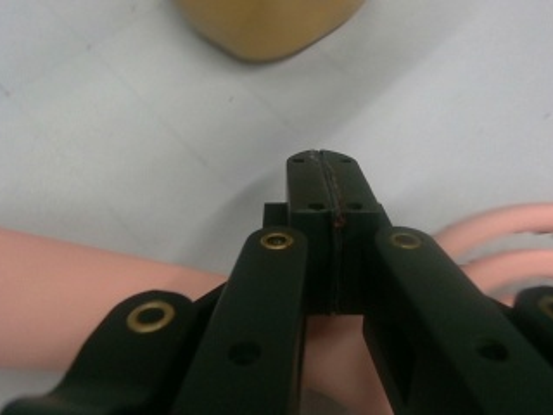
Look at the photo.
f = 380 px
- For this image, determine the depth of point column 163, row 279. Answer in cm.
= 9.8
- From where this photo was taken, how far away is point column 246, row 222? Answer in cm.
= 11.7
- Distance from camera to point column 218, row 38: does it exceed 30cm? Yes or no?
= No
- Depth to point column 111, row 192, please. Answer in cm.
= 11.9
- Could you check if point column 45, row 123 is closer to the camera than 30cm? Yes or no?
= Yes
